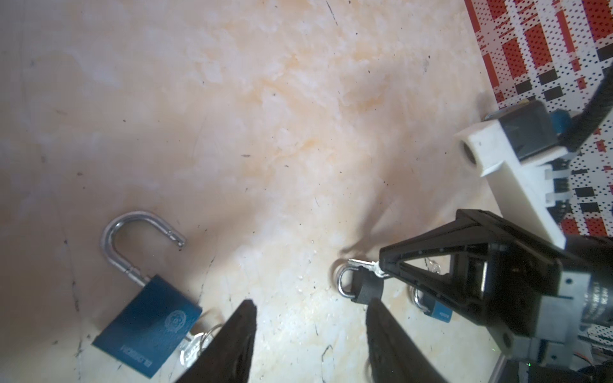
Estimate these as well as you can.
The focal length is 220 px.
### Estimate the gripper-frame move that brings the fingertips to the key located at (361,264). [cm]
right by 4.9, down by 5.9, forward by 8.7

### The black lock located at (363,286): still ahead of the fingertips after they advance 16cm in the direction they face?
No

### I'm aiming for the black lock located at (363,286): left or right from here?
right

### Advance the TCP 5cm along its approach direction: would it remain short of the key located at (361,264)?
Yes

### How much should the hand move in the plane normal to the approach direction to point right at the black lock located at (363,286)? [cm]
right by 4.8, down by 6.9

